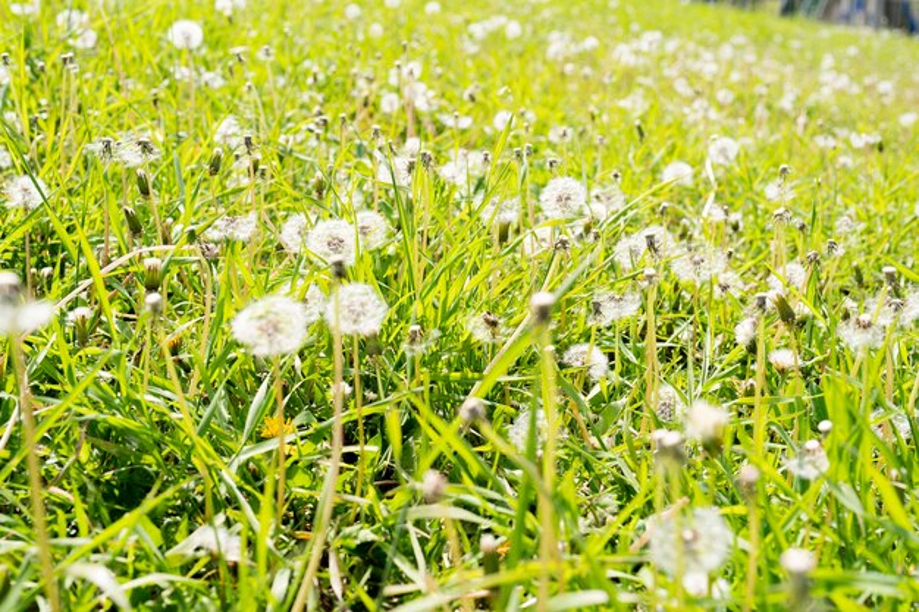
Q1. Which is farther out, the dandelion seed at 690,542 or the white dandelion puff at 272,326?
A1. the white dandelion puff

Q2. Pixel 121,471 nearer to the lens than pixel 567,354?
A2. yes

Q3. Distance of pixel 382,370 from the lens, in centimeters?
A3. 97.5 cm

Q4. Along the viewing direction, how far away is pixel 251,323, in centimeters?
A4. 80.4 cm

